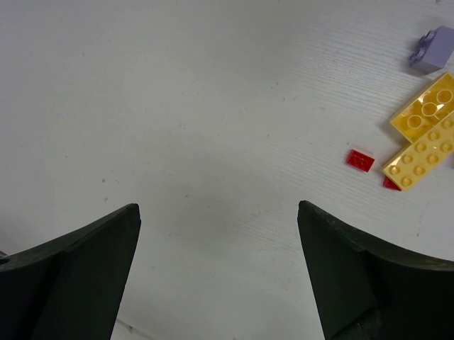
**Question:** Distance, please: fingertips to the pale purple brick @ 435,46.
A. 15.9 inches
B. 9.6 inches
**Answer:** B.

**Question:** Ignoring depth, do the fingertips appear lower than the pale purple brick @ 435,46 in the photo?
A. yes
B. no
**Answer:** A.

